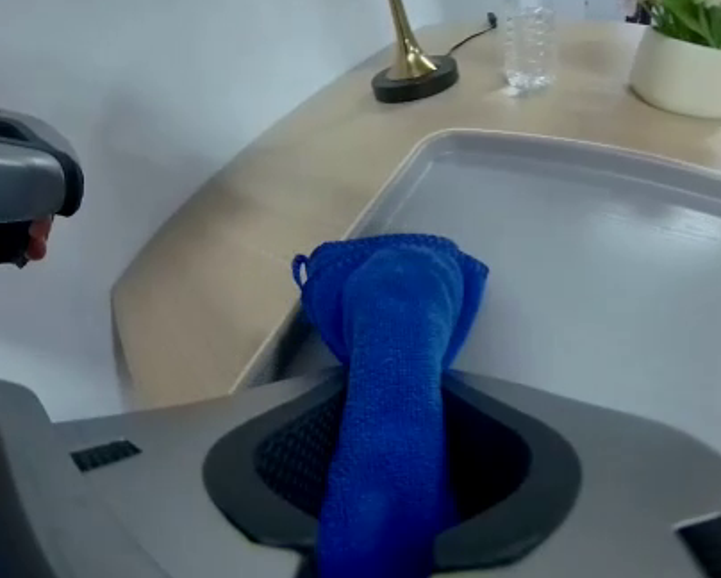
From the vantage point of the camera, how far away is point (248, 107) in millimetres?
386

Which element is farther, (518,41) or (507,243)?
(518,41)

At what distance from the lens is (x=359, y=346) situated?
99mm

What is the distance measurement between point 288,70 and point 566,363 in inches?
22.69

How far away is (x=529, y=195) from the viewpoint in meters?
0.14

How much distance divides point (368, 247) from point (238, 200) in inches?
10.86

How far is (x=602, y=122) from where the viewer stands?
0.16 meters

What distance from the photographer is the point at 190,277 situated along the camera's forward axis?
28.1 centimetres

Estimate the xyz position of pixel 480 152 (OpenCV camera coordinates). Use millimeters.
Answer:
(92, -104, 174)

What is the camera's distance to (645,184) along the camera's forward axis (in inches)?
4.21

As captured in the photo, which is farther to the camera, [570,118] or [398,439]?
[570,118]

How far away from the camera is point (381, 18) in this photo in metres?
0.46

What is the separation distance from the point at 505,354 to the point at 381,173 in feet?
0.63

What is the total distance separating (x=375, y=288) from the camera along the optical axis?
0.11m

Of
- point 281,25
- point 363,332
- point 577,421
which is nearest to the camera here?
point 577,421

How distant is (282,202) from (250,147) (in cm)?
24.0

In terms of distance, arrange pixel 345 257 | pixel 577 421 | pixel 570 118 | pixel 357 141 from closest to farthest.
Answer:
pixel 577 421 < pixel 345 257 < pixel 570 118 < pixel 357 141

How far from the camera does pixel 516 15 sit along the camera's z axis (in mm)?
160

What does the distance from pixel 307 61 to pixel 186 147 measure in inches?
11.24

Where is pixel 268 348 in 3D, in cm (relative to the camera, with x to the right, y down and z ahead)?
(-5.1, 3.4, 15.1)

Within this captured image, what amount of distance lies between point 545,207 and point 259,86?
487 mm

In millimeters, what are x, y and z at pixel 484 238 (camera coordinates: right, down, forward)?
(74, -29, 147)

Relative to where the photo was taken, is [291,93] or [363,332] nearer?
[363,332]
